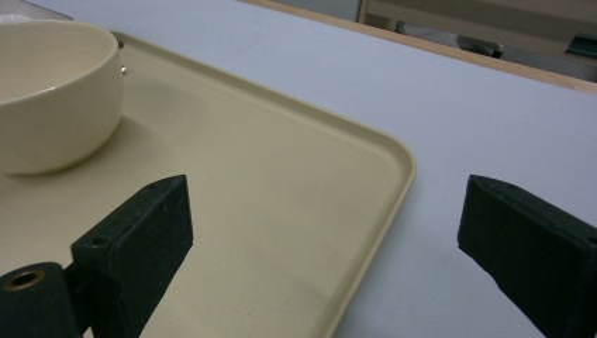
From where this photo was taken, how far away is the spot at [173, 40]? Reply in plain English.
The spot at [173, 40] sits about 367 millimetres away.
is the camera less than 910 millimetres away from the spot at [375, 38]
yes
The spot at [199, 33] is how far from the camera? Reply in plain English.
387 millimetres from the camera.
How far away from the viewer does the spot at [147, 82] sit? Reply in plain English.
Looks like 288 millimetres.
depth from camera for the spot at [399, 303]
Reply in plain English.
Roughly 151 millimetres from the viewpoint.
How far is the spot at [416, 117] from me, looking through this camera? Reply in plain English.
I'd estimate 269 millimetres.
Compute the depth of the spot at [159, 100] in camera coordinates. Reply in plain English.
267 millimetres from the camera.
